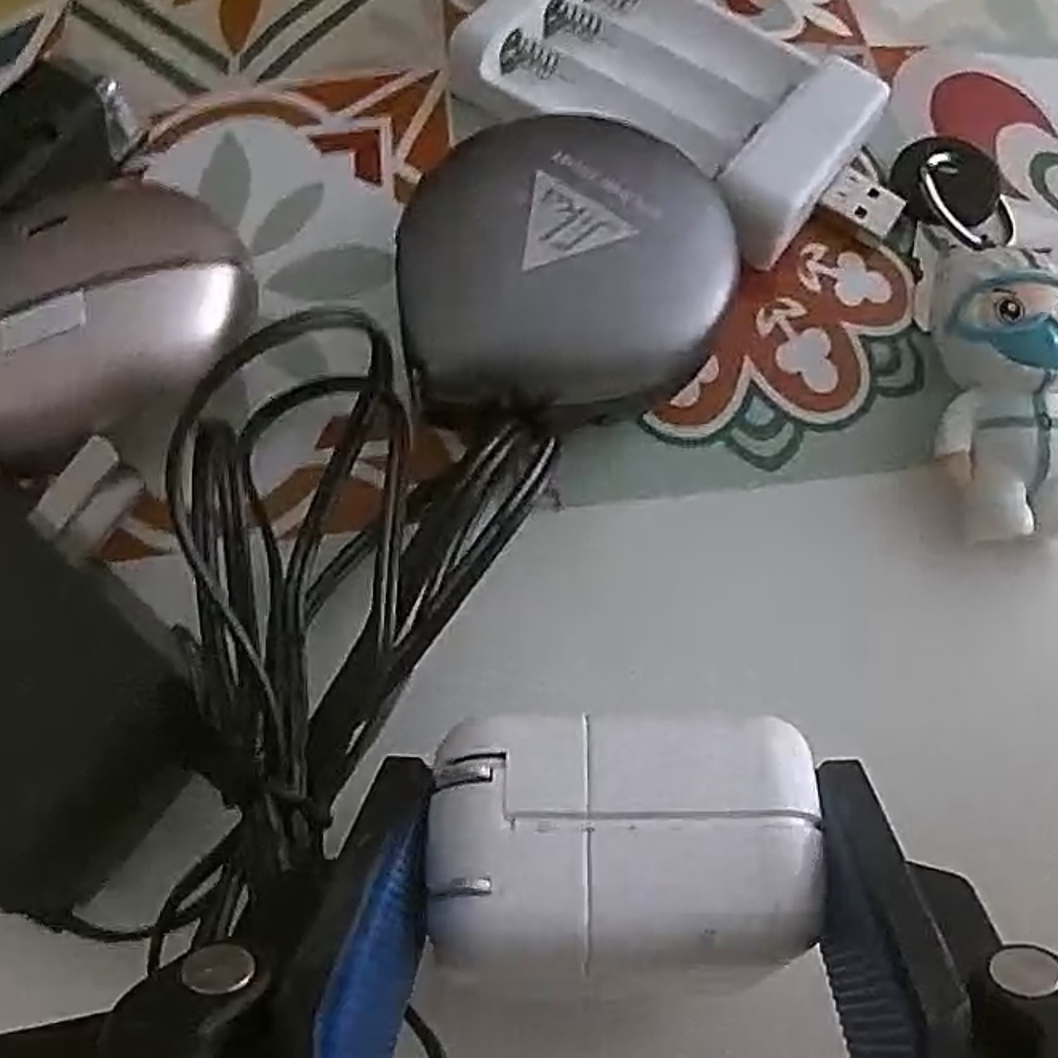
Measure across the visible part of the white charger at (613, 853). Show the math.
Physical size ≈ 4.3 cm
Edges: (426, 858), (821, 849)
Apparent size = √((821 - 426)² + (858 - 849)²) = 395 px
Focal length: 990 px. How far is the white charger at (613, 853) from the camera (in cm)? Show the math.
Distance from the camera = focal length × physical size / apparent size = 990 × 4.3 / 395 = 10.8 cm
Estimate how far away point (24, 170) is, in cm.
14.6
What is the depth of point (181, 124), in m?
0.175
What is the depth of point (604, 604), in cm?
15.5
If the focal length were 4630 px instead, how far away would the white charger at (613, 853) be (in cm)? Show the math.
Distance from the camera = focal length × physical size / apparent size = 4630 × 4.3 / 395 = 50.4 cm
